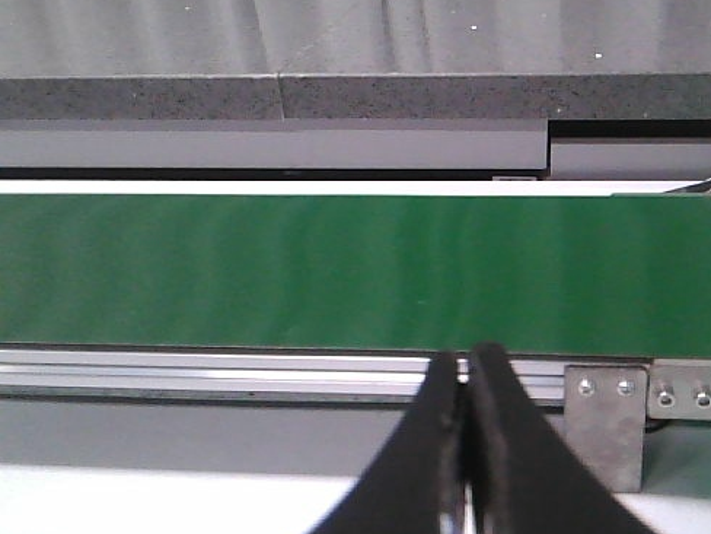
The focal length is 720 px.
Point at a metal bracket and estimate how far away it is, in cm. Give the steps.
Position in the image: (605, 397)
Opposite edges: (566, 428), (644, 428)
Apparent span = 644 − 566 = 78 px
True span ≈ 3.3 cm
Distance = focal length × true span / apparent span = 720 × 3.3 / 78 = 30.5 cm
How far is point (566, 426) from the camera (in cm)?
30.6
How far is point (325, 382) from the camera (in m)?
0.31
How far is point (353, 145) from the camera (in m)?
0.62
